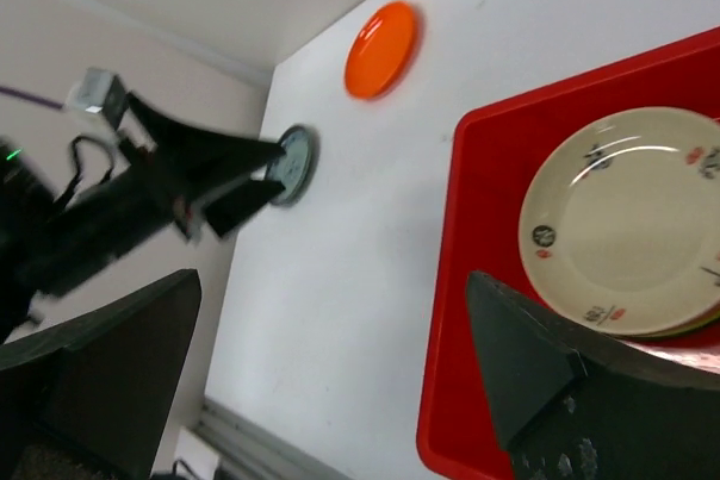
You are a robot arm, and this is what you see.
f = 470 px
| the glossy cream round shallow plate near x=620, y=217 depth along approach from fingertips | 12.4 centimeters |
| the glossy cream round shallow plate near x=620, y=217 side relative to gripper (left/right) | Right |
